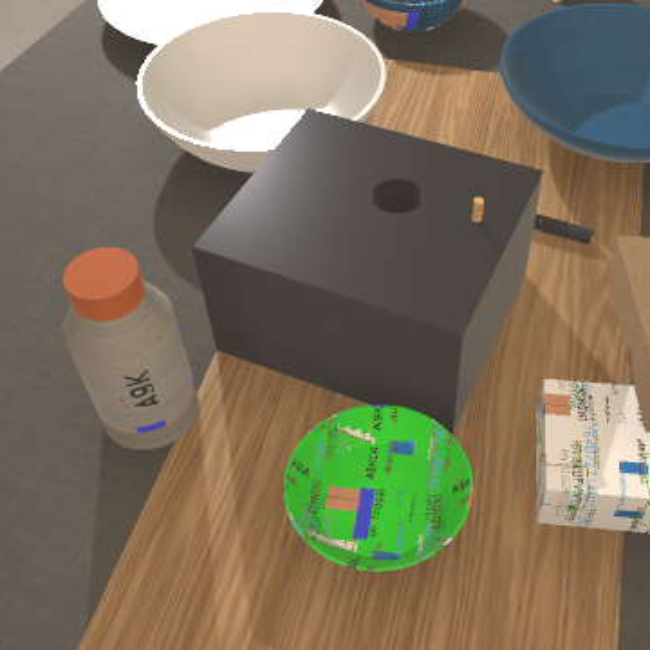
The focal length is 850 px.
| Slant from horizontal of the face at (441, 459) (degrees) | 48 |
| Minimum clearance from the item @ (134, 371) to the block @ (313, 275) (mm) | 23 |
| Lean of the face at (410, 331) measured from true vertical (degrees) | 0 |
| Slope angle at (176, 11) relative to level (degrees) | 0 |
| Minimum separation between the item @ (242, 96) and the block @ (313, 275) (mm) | 7 |
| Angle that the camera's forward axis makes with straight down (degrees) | 41 |
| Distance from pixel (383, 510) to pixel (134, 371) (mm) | 125 |
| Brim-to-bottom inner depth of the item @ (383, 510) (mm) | 14 |
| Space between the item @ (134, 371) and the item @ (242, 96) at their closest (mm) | 125 |
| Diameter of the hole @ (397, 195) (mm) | 25 |
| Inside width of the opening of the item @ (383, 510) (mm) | 81 |
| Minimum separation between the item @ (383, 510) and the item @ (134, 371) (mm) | 59 |
